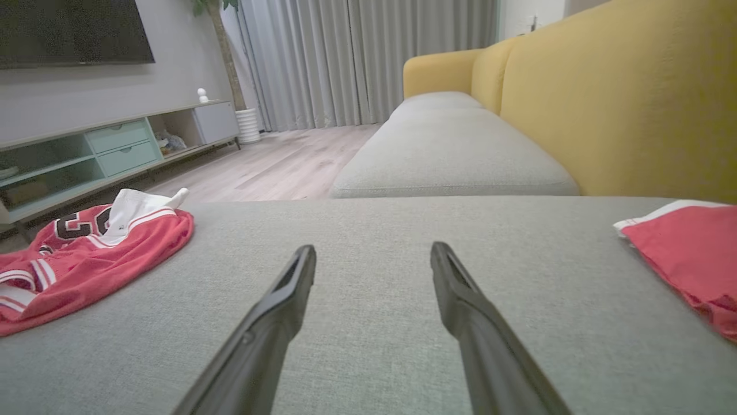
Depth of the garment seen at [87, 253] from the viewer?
The range from the camera to the garment seen at [87, 253] is 347 millimeters.
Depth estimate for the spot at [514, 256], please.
The estimated depth of the spot at [514, 256] from the camera is 279 millimeters.
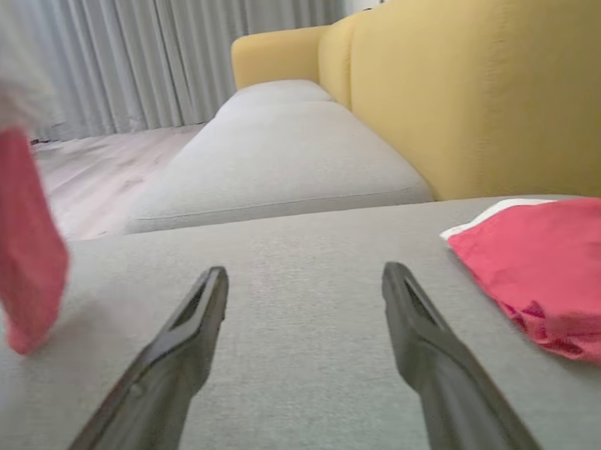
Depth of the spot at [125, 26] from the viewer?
The range from the camera to the spot at [125, 26] is 3362 millimeters.
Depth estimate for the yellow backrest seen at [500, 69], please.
The estimated depth of the yellow backrest seen at [500, 69] from the camera is 542 millimeters.
